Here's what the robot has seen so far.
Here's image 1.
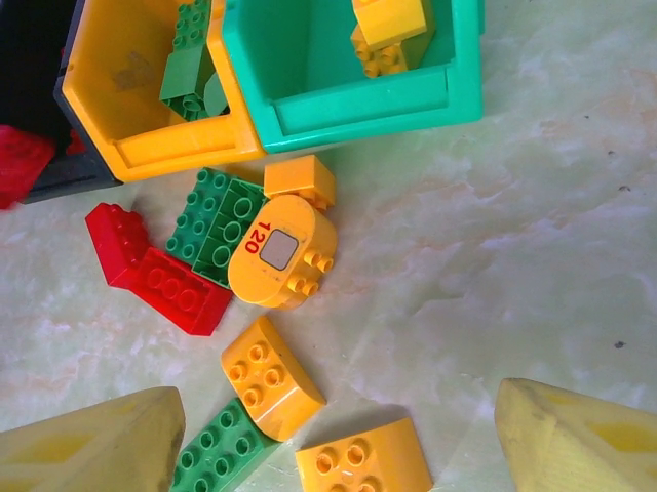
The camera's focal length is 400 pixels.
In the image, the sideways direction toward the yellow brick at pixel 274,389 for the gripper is left.
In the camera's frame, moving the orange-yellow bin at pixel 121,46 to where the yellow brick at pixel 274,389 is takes 4.7 inches right, 8.5 inches down and 2.9 inches back.
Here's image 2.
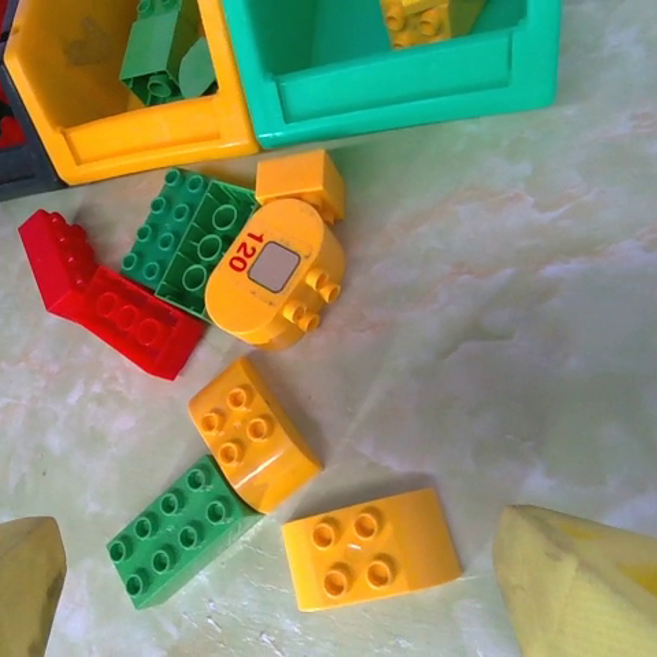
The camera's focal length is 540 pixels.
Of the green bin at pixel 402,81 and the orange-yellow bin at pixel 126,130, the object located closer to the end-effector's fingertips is the green bin.
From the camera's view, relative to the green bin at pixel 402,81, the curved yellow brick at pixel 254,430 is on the left.
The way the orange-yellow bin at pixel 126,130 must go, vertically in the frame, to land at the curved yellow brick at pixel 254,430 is down.
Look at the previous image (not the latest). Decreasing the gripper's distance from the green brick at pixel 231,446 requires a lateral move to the left.
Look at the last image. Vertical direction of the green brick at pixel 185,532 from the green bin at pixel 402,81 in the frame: down
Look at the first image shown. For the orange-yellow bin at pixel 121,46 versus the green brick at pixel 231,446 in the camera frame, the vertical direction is up.
